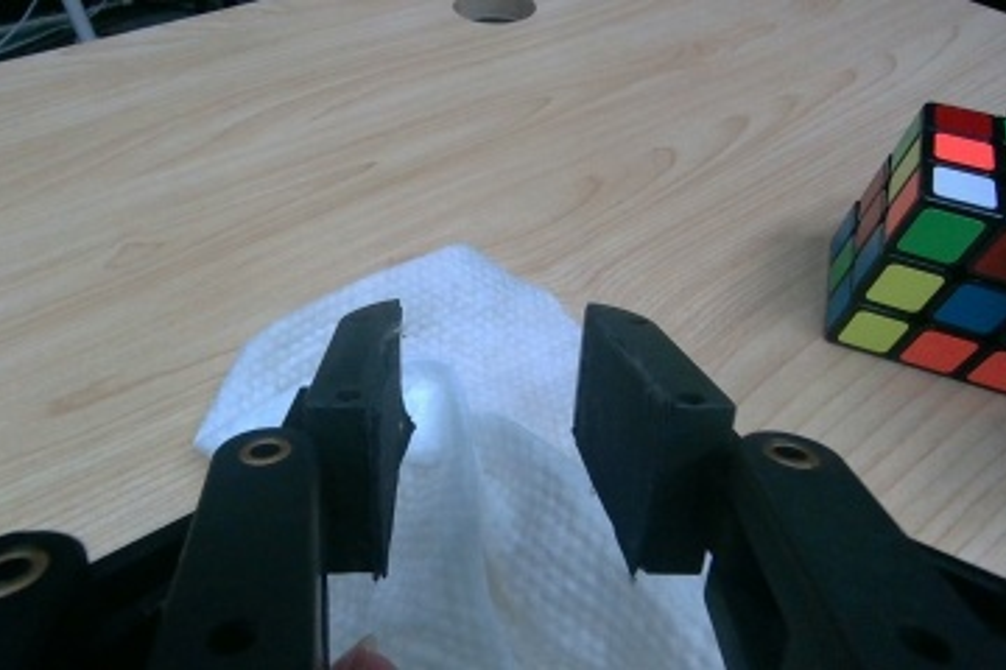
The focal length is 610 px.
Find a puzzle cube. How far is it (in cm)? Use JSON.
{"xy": [926, 272], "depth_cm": 16.8}
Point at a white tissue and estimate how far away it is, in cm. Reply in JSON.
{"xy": [507, 593], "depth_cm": 14.1}
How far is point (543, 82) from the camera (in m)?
0.306
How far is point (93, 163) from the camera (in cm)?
26.4
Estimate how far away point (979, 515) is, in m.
0.159
